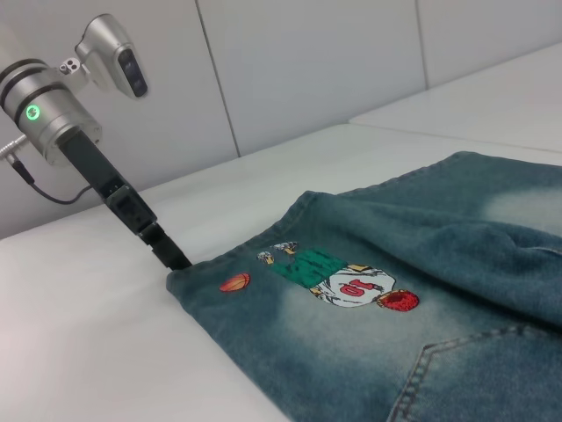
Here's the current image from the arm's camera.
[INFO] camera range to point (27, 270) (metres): 0.623
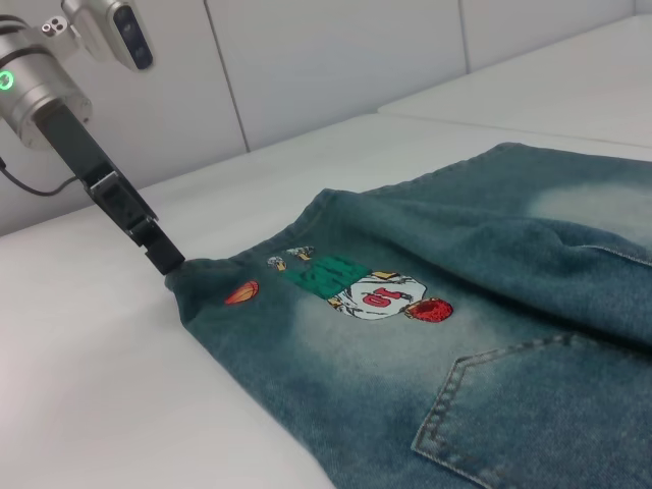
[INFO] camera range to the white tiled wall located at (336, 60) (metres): 0.903
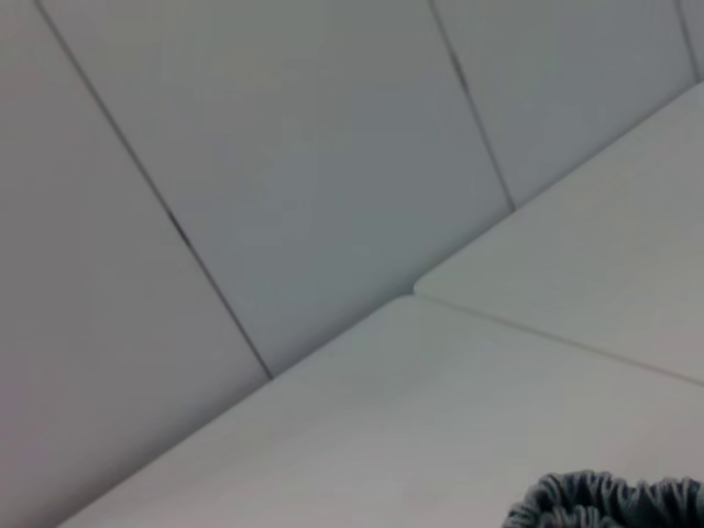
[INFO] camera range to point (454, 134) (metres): 0.826
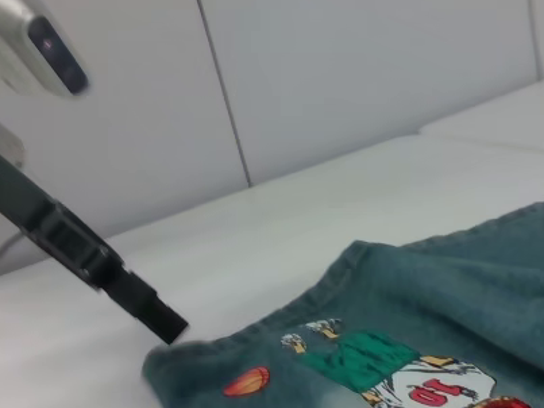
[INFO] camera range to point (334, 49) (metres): 0.910
